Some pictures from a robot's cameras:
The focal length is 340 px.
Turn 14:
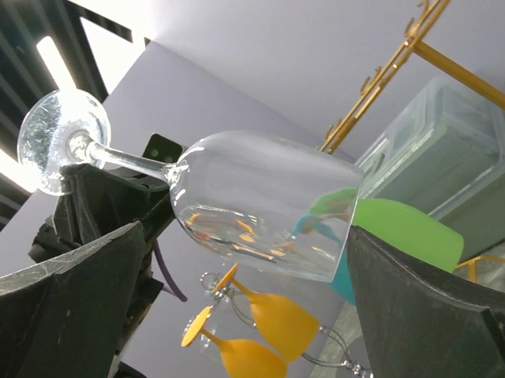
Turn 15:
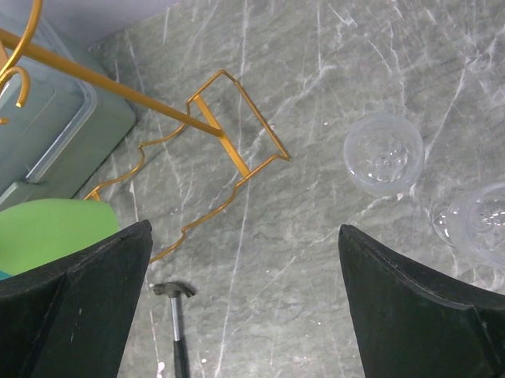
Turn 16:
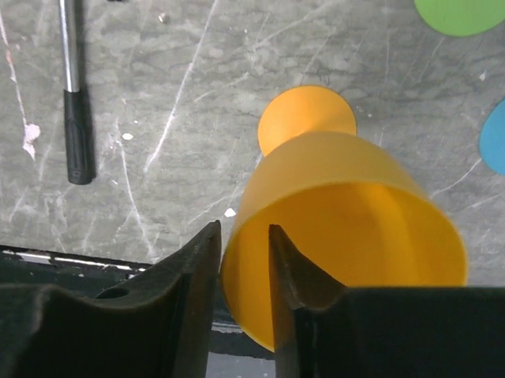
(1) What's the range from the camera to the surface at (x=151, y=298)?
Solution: 0.066 metres
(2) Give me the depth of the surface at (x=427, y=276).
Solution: 0.132 metres
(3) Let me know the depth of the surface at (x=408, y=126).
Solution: 0.256 metres
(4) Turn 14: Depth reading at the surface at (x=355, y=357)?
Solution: 0.688 metres
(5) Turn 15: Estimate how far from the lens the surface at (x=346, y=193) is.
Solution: 0.446 metres
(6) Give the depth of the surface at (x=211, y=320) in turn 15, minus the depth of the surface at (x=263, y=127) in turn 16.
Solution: 0.247 metres
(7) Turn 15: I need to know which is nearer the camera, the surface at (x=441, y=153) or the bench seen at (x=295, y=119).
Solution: the surface at (x=441, y=153)
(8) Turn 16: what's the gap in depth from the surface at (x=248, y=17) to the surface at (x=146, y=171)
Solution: 0.063 metres
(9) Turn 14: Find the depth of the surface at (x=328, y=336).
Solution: 0.901 metres
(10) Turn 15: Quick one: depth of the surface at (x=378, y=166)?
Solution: 0.271 metres
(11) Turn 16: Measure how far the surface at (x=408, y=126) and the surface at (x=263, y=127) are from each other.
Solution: 0.110 metres
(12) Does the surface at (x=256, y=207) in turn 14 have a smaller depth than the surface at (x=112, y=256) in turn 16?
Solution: yes
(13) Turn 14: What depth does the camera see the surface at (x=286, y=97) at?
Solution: 0.959 metres
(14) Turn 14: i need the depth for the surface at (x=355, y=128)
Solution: 0.911 metres
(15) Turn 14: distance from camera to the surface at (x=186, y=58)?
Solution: 1.051 metres
